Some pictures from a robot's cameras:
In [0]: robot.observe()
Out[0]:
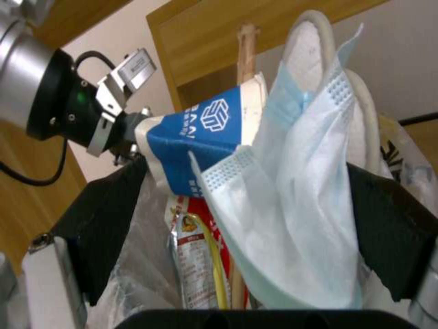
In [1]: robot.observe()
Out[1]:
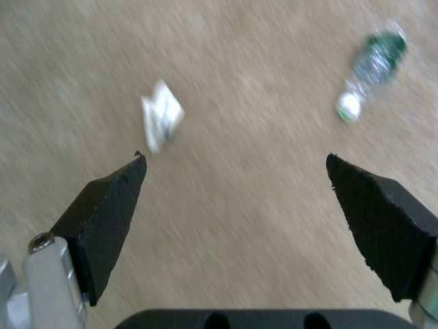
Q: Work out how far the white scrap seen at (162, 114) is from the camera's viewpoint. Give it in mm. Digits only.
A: 348
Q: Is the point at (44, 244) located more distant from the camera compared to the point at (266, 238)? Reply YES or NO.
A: NO.
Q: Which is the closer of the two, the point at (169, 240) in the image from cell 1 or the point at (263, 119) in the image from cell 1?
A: point at (169, 240) in the image from cell 1
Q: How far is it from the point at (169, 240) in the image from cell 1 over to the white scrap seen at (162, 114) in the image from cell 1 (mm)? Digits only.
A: 146
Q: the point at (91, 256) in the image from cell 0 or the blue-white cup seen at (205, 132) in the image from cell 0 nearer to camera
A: point at (91, 256) in the image from cell 0
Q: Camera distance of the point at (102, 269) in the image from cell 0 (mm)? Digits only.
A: 79
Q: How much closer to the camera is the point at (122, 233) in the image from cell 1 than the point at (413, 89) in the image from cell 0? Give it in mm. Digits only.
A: 585
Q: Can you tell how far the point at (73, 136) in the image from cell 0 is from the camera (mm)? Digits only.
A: 205
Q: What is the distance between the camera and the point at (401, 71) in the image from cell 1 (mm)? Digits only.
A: 476
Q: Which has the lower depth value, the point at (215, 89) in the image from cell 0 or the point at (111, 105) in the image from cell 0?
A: point at (111, 105) in the image from cell 0
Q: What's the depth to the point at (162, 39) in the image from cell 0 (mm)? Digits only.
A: 348
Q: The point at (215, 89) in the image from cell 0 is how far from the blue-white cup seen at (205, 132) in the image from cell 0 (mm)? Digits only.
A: 234
